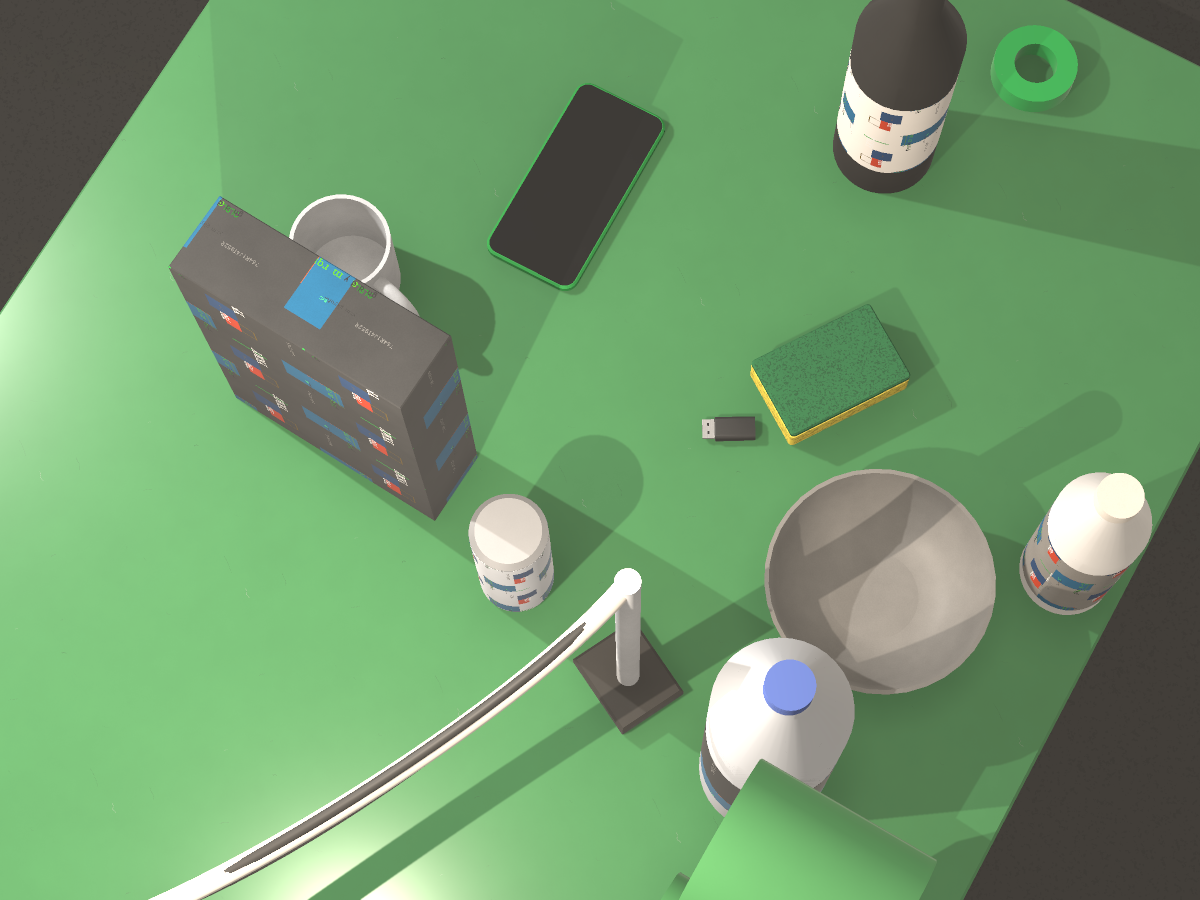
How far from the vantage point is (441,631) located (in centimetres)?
173.3

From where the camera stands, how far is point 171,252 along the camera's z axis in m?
1.815

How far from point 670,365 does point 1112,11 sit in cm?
126.3

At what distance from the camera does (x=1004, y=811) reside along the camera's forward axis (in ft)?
5.555

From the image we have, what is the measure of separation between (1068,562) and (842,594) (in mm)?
186

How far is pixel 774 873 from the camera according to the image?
128.6cm

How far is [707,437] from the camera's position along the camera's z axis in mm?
1763

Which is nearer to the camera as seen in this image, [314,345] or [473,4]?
[314,345]

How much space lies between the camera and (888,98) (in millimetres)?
1663

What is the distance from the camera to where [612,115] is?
1.832 metres

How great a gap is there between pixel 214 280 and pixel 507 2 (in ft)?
1.501

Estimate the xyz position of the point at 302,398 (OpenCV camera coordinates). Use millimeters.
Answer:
(-200, -35, 1640)

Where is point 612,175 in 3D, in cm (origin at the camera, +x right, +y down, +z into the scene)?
(0.9, -20.4, 181.9)

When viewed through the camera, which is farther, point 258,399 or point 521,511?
point 258,399

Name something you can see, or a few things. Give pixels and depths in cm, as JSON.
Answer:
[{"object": "bottle", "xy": [1086, 542], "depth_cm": 158.1}]

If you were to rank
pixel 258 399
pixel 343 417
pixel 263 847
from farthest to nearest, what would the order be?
1. pixel 258 399
2. pixel 343 417
3. pixel 263 847

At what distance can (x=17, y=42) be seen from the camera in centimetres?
284.0

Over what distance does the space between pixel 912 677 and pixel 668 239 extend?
375mm
